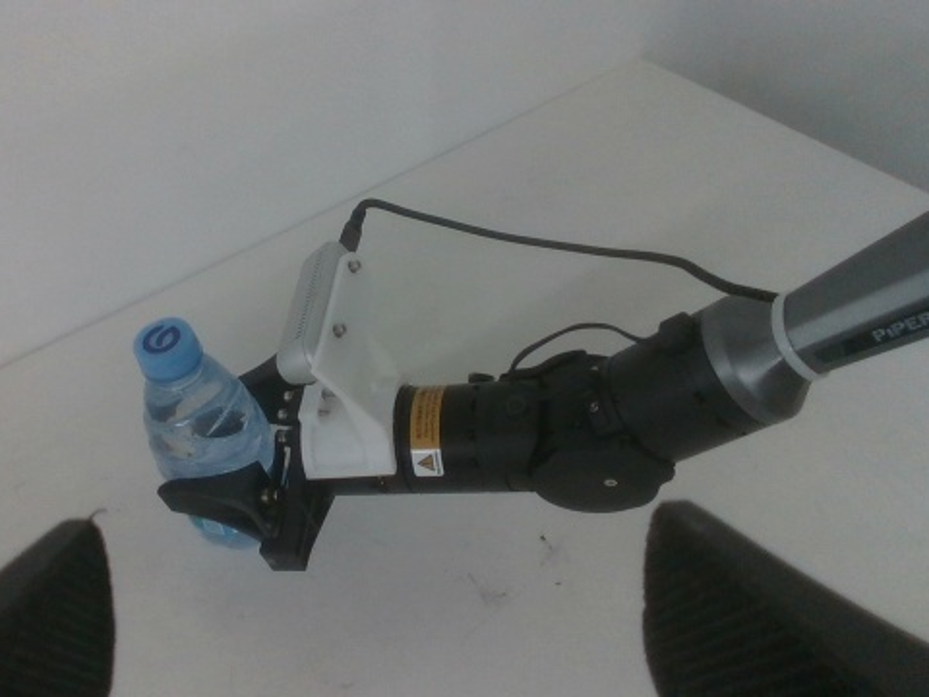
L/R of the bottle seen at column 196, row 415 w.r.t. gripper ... Left.
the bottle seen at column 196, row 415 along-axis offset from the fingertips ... 0.305 m.
